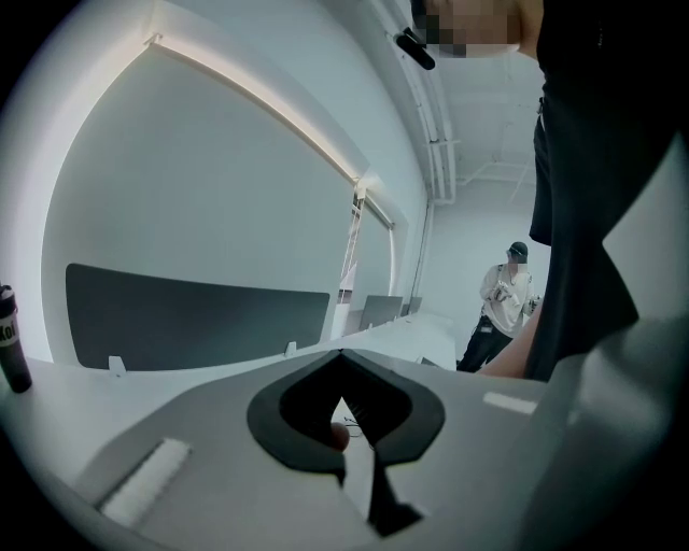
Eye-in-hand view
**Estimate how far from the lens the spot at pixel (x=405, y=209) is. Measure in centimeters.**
150 cm

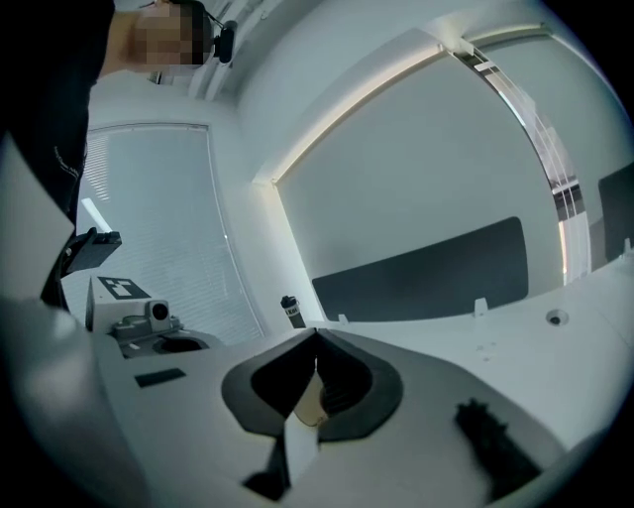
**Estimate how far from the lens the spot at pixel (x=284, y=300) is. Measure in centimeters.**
77 cm

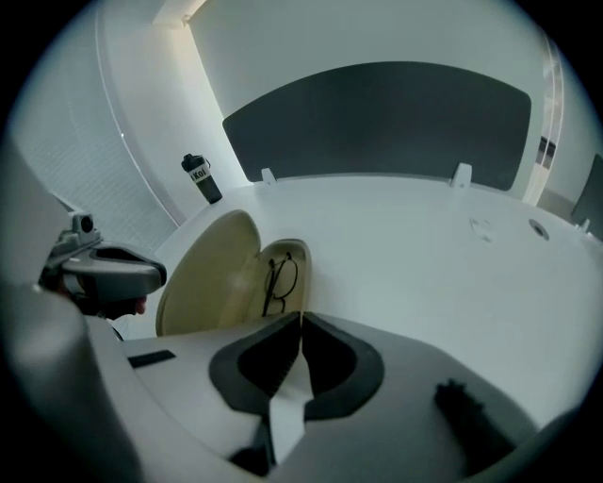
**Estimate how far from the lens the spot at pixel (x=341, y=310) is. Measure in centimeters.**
14 cm

